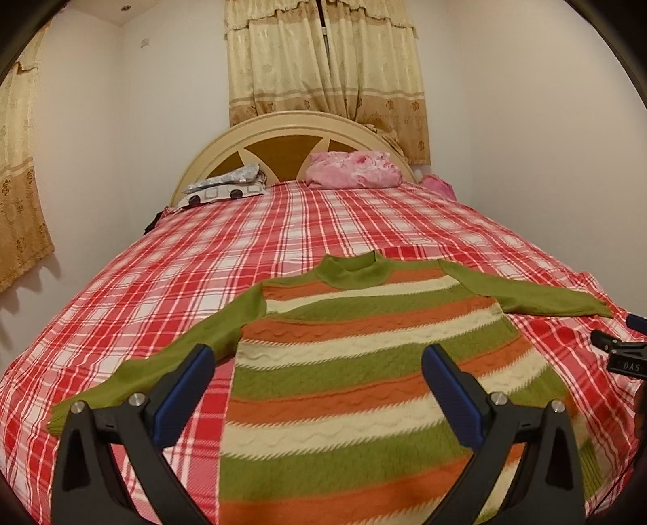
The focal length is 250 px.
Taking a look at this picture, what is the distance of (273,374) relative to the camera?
28.2 cm

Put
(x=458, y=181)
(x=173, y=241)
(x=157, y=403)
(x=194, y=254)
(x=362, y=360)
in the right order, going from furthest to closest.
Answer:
(x=458, y=181)
(x=173, y=241)
(x=194, y=254)
(x=362, y=360)
(x=157, y=403)

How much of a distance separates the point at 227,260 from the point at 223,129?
58.34 inches

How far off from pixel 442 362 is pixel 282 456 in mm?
185

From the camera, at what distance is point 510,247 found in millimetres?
550

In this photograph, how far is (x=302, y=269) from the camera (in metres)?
0.53

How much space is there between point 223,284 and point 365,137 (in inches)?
62.61

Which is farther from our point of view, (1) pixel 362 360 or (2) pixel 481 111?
(2) pixel 481 111

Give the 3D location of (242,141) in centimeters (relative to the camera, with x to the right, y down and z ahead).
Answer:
(-53.9, -98.2, 154.4)

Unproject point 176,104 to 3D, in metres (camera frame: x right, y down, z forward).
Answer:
(-1.109, -1.359, 1.360)

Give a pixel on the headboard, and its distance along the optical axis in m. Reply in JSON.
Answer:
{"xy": [282, 129], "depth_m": 1.525}

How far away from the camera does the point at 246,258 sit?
603mm

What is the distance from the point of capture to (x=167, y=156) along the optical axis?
1.55 m

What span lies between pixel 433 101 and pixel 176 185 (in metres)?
2.20

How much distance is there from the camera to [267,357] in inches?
12.04

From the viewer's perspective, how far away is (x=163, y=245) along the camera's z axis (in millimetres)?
811

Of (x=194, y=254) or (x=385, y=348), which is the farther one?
(x=194, y=254)

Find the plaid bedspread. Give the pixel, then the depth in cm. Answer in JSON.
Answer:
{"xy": [282, 226], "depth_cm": 81.4}

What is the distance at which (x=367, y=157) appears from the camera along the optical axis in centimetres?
137.4
